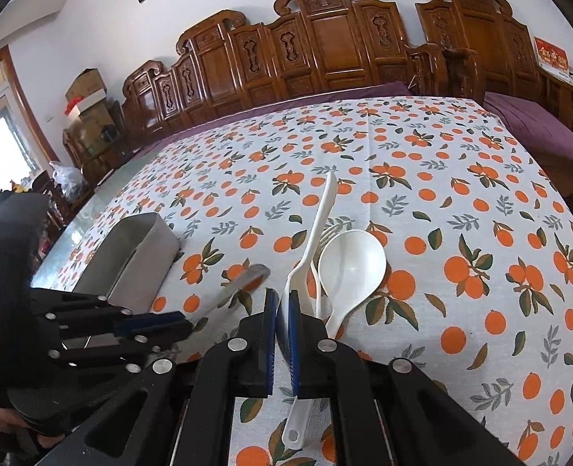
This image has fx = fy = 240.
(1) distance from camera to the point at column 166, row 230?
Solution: Its depth is about 10.9 inches.
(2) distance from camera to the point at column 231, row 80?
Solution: Its depth is about 46.4 inches.
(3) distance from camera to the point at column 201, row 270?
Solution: Its depth is about 10.2 inches.
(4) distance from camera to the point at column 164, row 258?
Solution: Its depth is about 10.6 inches.
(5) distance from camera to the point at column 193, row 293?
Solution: Its depth is about 9.3 inches.
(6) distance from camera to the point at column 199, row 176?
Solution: Its depth is about 17.7 inches.
